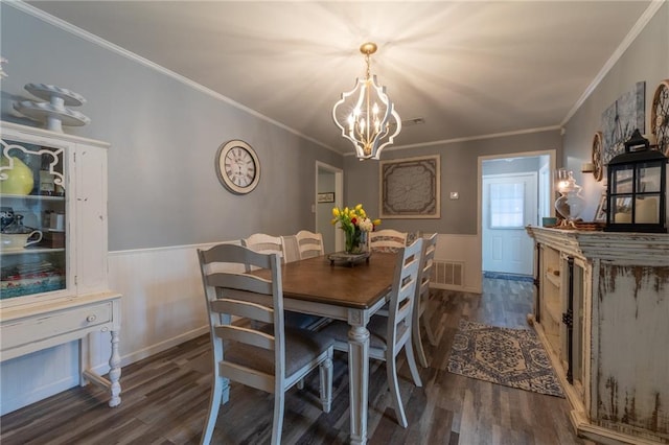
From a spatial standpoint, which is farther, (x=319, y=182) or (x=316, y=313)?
(x=319, y=182)

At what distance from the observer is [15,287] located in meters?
1.40

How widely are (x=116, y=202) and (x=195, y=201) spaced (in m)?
0.63

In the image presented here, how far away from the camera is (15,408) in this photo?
5.08 feet

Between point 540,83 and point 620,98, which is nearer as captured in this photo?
point 620,98

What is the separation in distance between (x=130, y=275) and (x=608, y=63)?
3994mm

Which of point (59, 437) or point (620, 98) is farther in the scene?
point (620, 98)

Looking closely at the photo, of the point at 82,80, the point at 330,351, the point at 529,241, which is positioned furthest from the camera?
the point at 529,241

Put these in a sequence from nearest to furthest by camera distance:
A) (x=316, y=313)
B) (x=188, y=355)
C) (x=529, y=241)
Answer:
(x=316, y=313), (x=188, y=355), (x=529, y=241)

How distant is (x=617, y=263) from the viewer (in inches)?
51.9

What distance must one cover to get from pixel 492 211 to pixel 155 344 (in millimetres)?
5807

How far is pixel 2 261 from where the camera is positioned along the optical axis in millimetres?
1398

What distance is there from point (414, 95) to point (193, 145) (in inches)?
85.0

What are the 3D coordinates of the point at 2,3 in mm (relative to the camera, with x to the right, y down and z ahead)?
(-1857, -1225, 1531)

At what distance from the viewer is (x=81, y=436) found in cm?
139

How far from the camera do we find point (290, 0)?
5.05ft

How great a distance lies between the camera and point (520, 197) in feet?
17.2

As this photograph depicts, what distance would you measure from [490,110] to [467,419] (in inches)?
118

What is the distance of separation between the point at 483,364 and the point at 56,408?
109 inches

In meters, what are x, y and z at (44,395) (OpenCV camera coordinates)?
(-1.76, 1.05, 1.66)

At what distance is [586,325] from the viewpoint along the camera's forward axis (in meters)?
1.43

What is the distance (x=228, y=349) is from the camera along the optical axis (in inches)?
53.5

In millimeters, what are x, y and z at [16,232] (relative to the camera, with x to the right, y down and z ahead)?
(-1666, 52, 1433)
